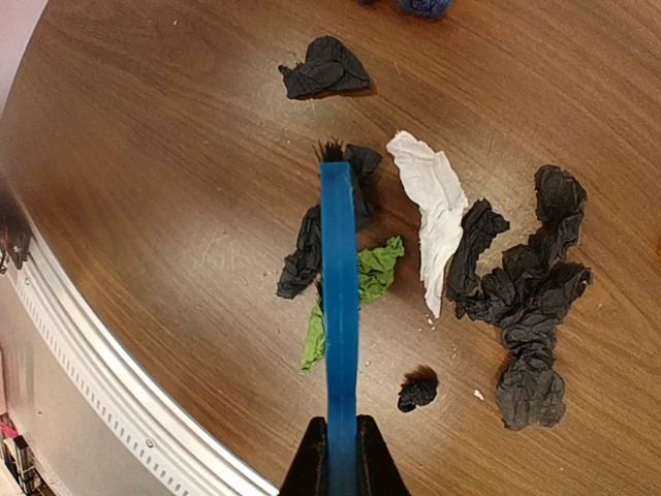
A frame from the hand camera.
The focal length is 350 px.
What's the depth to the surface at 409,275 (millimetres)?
209
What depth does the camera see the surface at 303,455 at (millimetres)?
72
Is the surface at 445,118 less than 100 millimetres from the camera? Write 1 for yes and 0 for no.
0
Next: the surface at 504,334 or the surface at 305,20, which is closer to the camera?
surface at 504,334
